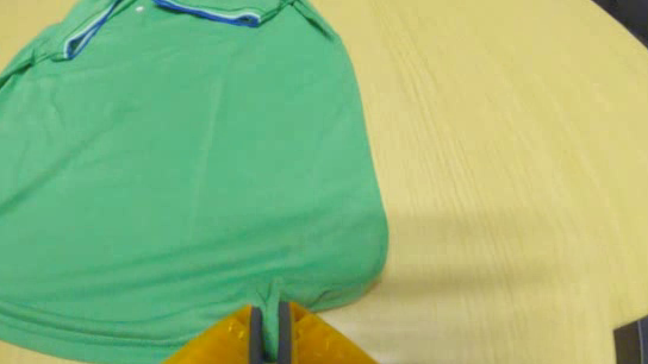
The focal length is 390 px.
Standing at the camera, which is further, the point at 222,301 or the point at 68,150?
the point at 68,150

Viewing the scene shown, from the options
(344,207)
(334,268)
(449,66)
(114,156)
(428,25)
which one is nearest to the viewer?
(334,268)

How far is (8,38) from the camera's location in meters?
0.352

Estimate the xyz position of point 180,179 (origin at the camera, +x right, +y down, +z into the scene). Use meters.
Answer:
(-0.084, -0.001, 0.214)

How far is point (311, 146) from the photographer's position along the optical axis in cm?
22.8

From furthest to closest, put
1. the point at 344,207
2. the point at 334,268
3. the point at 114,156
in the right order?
the point at 114,156, the point at 344,207, the point at 334,268

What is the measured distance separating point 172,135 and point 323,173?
0.341 ft

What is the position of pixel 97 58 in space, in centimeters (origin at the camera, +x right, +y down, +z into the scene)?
(-20.7, -12.7, 29.1)

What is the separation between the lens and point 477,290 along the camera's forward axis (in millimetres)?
174

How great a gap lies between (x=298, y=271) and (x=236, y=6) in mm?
283

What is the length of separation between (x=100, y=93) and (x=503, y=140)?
0.301 meters

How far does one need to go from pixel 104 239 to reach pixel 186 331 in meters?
0.078

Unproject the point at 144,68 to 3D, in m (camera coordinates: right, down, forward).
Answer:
(-0.146, -0.106, 0.277)

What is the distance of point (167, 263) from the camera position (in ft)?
0.597

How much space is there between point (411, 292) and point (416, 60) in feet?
0.648

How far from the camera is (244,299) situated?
0.568 ft

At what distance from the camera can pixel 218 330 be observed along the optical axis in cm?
12.4

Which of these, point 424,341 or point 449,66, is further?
point 449,66

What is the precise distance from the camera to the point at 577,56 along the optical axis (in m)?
0.282

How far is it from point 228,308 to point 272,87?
170 millimetres

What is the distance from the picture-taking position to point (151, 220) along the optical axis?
197mm

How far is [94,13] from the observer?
12.93 inches
